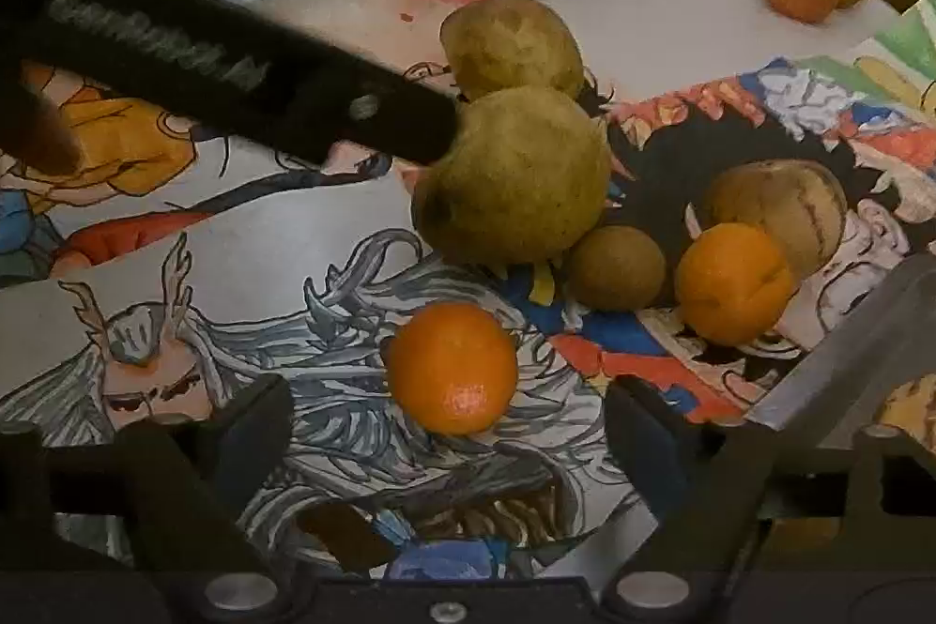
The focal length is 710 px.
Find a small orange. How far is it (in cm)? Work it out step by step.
Pixel: (452, 362)
Opposite edges: (408, 323), (501, 416)
Apparent size = √((501 - 408)² + (416 - 323)²) = 132 px
Actual size ≈ 3.2 cm
Distance from the camera = focal length · actual size / apparent size = 710 · 3.2 / 132 = 17.2 cm
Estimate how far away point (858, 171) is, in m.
0.30
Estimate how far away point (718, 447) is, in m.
0.09
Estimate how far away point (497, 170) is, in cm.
19.4
